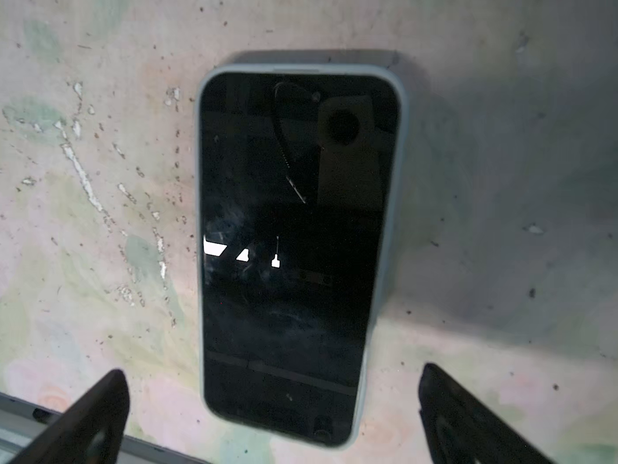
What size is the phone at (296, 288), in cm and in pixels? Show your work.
Real span ≈ 14.8 cm
Edge pixels: (292, 438), (304, 64)
Span in pixels = √((304 - 292)² + (438 - 64)²) = 374 px
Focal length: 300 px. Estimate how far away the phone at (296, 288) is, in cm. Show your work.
Depth = focal length · real span / span in pixels = 300 · 14.8 / 374 = 11.9 cm
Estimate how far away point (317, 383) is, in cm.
12.7
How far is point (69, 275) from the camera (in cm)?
15.7
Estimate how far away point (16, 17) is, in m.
0.129
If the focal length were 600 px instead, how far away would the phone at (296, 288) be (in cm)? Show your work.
Depth = focal length · real span / span in pixels = 600 · 14.8 / 374 = 23.7 cm
